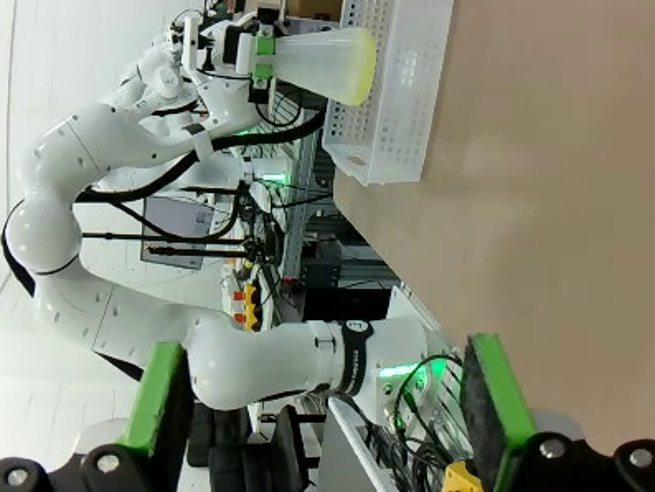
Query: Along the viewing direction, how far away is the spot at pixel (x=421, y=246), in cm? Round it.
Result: 73 centimeters.
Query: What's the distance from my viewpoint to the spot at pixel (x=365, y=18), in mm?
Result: 821 millimeters.
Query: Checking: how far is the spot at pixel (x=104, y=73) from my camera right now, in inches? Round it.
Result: 145 inches.
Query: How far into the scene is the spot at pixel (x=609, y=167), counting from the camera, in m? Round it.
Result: 0.42 meters.
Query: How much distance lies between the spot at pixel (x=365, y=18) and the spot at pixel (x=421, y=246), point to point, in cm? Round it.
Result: 34 centimeters.
